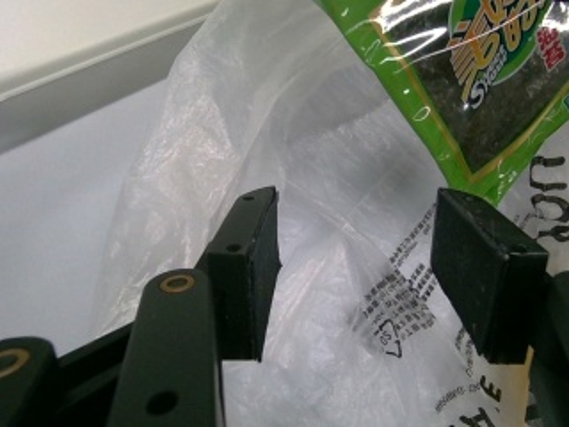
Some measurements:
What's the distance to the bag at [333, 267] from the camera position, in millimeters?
173 mm
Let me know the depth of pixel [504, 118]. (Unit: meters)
0.148 m
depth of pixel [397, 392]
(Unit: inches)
6.3 in
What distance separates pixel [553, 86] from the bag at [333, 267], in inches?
4.7 in
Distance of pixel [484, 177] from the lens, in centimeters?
15.1 cm
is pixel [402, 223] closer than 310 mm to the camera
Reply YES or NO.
YES
